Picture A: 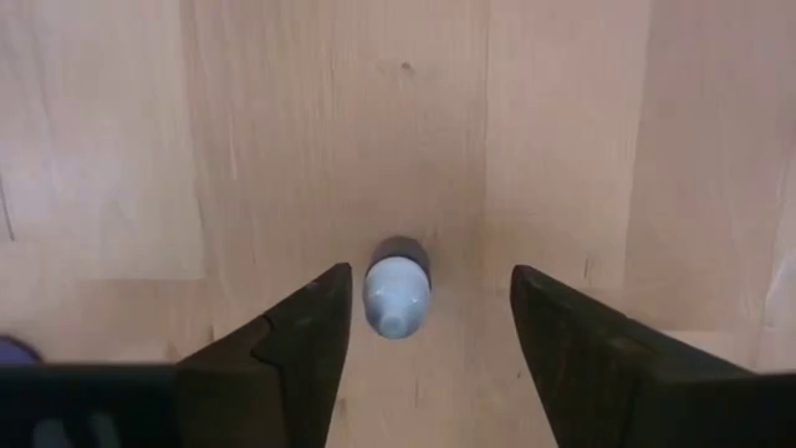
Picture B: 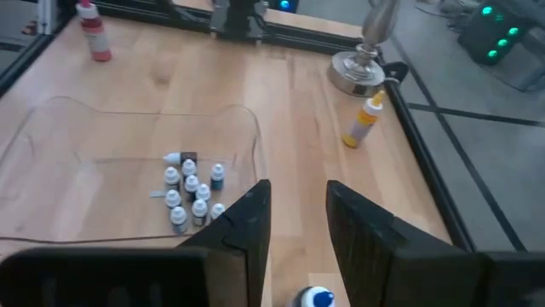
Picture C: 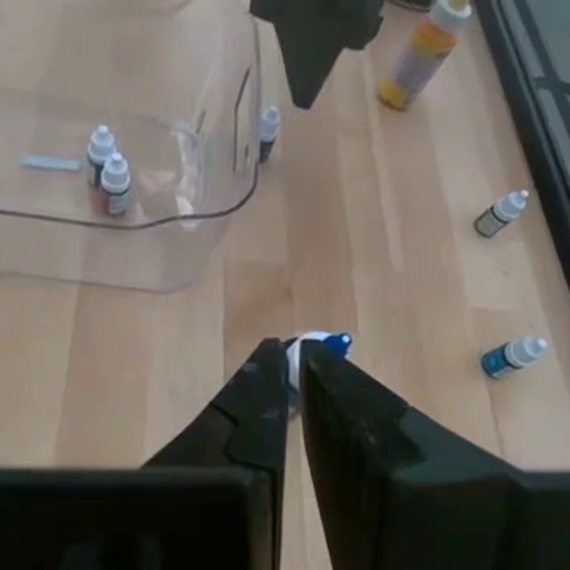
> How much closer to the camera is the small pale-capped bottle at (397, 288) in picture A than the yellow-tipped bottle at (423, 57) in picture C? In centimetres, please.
32.3
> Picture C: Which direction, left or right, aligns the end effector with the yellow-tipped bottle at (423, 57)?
right
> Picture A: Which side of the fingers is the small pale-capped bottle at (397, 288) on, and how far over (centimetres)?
left by 1.1
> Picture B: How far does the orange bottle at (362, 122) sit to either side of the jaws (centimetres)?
right by 13.9
